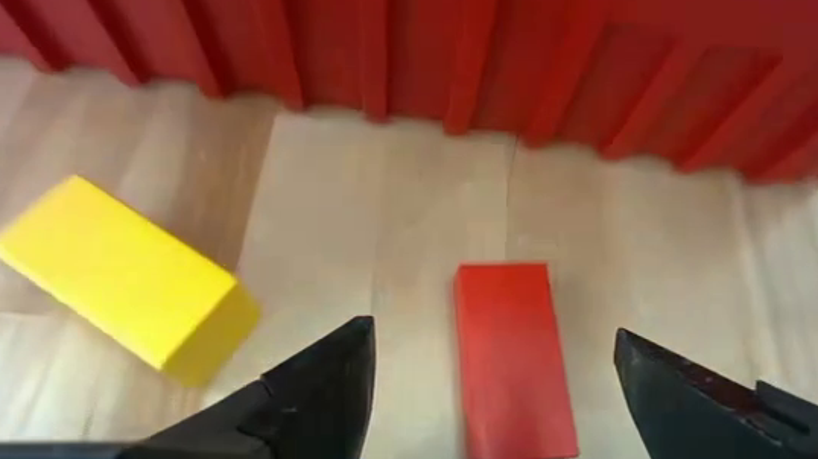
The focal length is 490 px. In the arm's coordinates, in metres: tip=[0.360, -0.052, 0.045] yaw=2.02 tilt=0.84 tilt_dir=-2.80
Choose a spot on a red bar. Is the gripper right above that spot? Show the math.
Red bar: pixel (511, 360)
Spot straight below the gripper: (465, 381)
Offset right in the image ≈ 0.013 m
Offset up in the image ≈ 0.007 m
Image right, in the arm's axes = (cos(yaw), sin(yaw)) = (cos(2.02), sin(2.02)) = (-0.434, 0.901)
Image up, in the arm's axes = (-sin(yaw), cos(yaw)) = (-0.901, -0.434)
Move = offset right × image right + offset up × image up = 0.013 × (-0.434, 0.901) + 0.007 × (-0.901, -0.434) = (-0.012, 0.009) m
New position = tip + move = (0.360, -0.052) + (-0.012, 0.009) = (0.348, -0.043) m
Length of the move = √((-0.012)² + 0.009²) = 0.015 m
Lined up (within 0.02 m)? 0.015 < 0.02, so yes
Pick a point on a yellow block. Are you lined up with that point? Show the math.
Yellow block: pixel (120, 278)
Spot straight below the gripper: (465, 381)
Offset right in the image ≈ -0.096 m
Offset up in the image ≈ 0.022 m
Image right, in the arm's axes = (cos(yaw), sin(yaw)) = (cos(2.02), sin(2.02)) = (-0.434, 0.901)
Image up, in the arm's axes = (-sin(yaw), cos(yaw)) = (-0.901, -0.434)
Move = offset right × image right + offset up × image up = -0.096 × (-0.434, 0.901) + 0.022 × (-0.901, -0.434) = (0.022, -0.096) m
New position = tip + move = (0.360, -0.052) + (0.022, -0.096) = (0.382, -0.148) m
Length of the move = √(0.022² + (-0.096)²) = 0.098 m
Lined up (within 0.02 m)? 0.098 ≥ 0.02, so no
